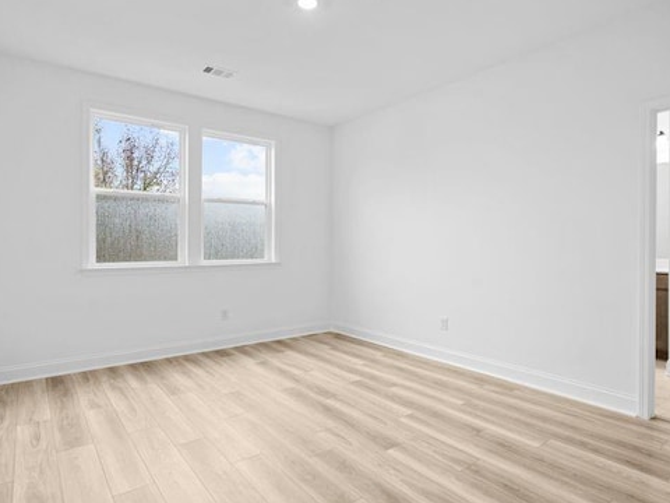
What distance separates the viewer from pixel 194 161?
456 centimetres

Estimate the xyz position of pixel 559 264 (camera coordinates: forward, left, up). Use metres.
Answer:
(3.25, -1.73, -0.10)

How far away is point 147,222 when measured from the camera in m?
4.35

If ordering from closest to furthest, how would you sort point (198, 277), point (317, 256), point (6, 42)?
1. point (6, 42)
2. point (198, 277)
3. point (317, 256)

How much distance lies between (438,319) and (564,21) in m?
2.67

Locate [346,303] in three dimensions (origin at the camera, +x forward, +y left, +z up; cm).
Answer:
(545, -16, -66)

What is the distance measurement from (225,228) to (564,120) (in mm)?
3527

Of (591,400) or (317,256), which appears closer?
(591,400)

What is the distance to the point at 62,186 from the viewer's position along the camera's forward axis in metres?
3.82

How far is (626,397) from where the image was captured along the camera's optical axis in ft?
9.38

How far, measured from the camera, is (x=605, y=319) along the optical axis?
2.99 metres

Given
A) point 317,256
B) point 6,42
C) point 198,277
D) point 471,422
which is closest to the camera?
point 471,422

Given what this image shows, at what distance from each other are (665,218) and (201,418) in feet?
18.6

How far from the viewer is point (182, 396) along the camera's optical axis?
10.8ft

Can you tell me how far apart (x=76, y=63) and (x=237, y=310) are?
279 centimetres

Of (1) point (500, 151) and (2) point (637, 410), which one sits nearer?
(2) point (637, 410)

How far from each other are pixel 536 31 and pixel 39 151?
4091mm

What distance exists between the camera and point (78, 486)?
82.2 inches

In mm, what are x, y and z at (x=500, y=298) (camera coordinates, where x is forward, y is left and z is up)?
(3661, -1431, -402)

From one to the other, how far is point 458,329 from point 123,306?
10.4ft

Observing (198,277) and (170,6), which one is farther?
(198,277)

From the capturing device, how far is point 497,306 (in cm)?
368

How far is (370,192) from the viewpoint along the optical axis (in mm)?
5076
